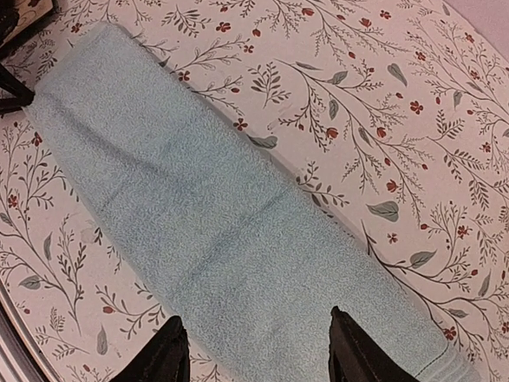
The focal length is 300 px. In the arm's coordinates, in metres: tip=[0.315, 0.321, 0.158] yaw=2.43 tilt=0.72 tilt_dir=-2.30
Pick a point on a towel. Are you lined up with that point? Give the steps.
Towel: at (227, 223)
Where the gripper would land, going straight down: (255, 289)
Offset right in the image ~ -0.023 m
Offset up in the image ~ 0.057 m
Image right, in the arm's axes = (cos(yaw), sin(yaw)) = (cos(2.43), sin(2.43)) = (-0.757, 0.653)
Image up, in the arm's axes = (-sin(yaw), cos(yaw)) = (-0.653, -0.757)
Move = offset right * image right + offset up * image up = -0.023 * (-0.757, 0.653) + 0.057 * (-0.653, -0.757) = (-0.020, -0.058) m
Target = tip + move = (0.315, 0.321) + (-0.020, -0.058) = (0.295, 0.263) m
Length of the move = sqrt((-0.020)**2 + (-0.058)**2) = 0.061 m
Lined up (within 0.02 m)? 0.061 >= 0.02, so no
